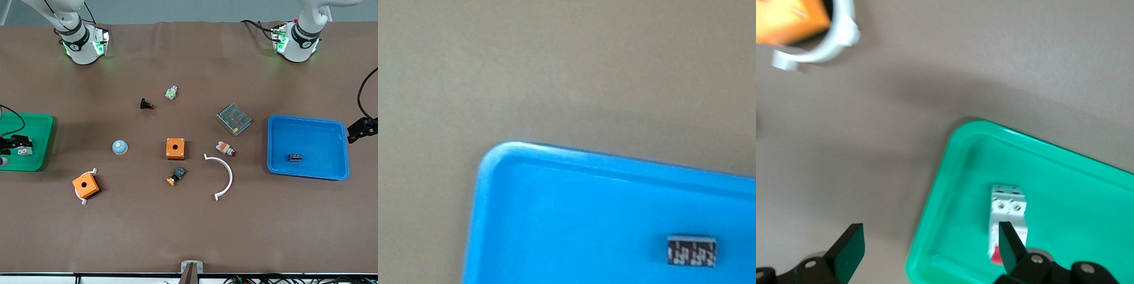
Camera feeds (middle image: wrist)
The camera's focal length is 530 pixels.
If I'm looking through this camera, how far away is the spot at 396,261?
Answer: approximately 22.4 in
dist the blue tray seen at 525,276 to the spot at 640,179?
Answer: approximately 6.1 in
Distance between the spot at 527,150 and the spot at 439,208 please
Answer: approximately 4.7 in
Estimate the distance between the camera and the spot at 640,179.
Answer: approximately 20.2 in
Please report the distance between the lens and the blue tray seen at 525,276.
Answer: approximately 21.5 in
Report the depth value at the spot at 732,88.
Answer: approximately 20.0 in
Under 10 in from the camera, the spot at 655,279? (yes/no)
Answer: no
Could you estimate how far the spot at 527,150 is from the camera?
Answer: approximately 20.3 in
